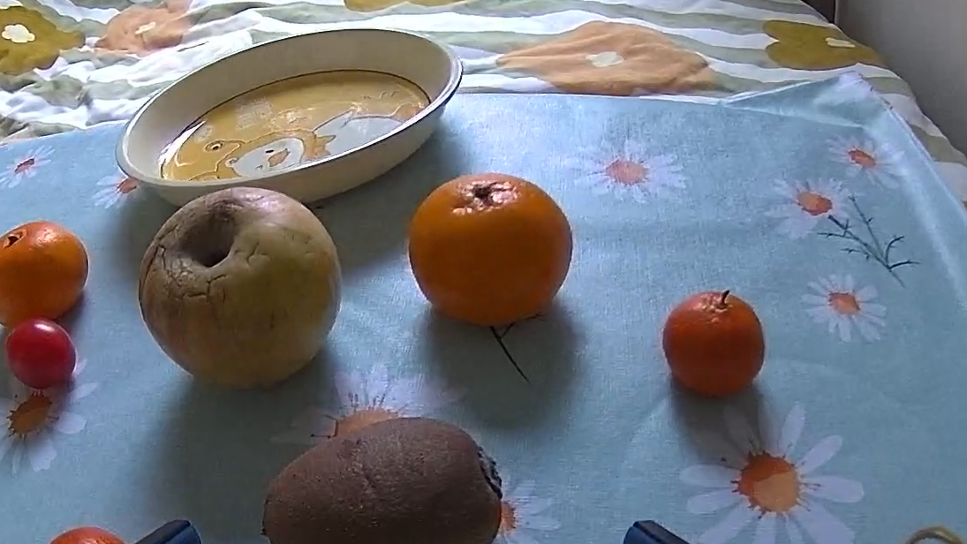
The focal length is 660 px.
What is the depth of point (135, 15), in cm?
121.4
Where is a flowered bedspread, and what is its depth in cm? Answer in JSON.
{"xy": [44, 61], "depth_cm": 107.2}
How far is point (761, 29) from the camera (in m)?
0.842
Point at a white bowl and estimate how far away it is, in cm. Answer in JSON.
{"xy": [426, 64], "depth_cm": 36.4}
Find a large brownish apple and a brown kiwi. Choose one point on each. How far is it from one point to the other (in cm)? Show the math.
Large brownish apple: pixel (240, 272), depth ~ 20.0 cm
Brown kiwi: pixel (402, 499), depth ~ 16.6 cm
Gap in the image plane ~ 8.1 cm
Depth gap = 20.0 - 16.6 = 3.4 cm
Straight-line distance = sqrt(gap in the image plane**2 + depth gap**2) = sqrt(8.1**2 + 3.4**2) = 8.8 cm
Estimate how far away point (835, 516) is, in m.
0.172
